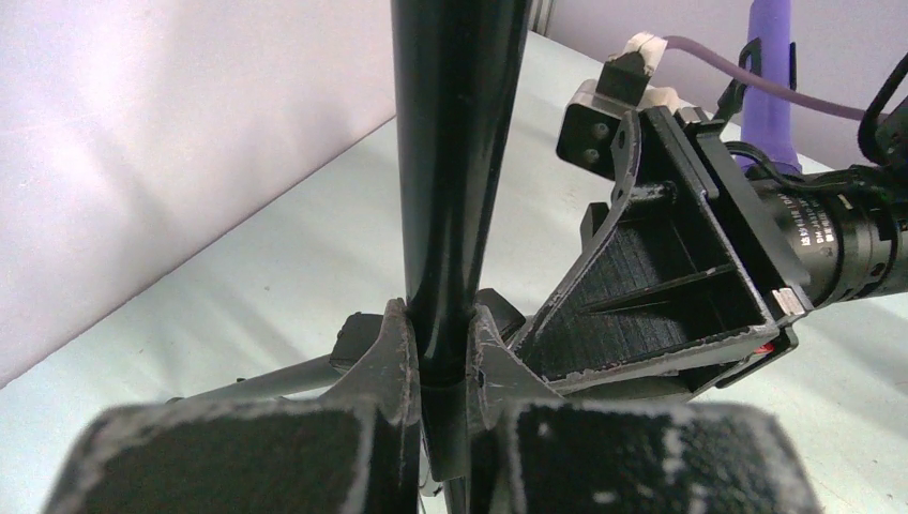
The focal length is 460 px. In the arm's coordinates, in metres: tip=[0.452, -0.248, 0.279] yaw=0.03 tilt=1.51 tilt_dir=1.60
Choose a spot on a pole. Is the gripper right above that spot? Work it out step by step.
Pole: at (455, 161)
Where the gripper would land: (440, 479)
Error right in the image ≈ -0.002 m
Error up in the image ≈ -0.017 m (measured parallel to the ground, though from here the point appears above the landing spot)
Image right, in the arm's axes = (cos(yaw), sin(yaw)) = (cos(0.03), sin(0.03)) = (1.000, 0.030)
Image up, in the arm's axes = (-sin(yaw), cos(yaw)) = (-0.030, 1.000)
Move = error right × image right + error up × image up = -0.002 × (1.000, 0.030) + (-0.017) × (-0.030, 1.000) = (-0.001, -0.017) m
Target = tip + move = (0.452, -0.248) + (-0.001, -0.017) = (0.451, -0.265) m
Distance to move = √((-0.001)² + (-0.017)²) = 0.017 m
Lined up (within 0.02 m)? 0.017 < 0.02, so yes
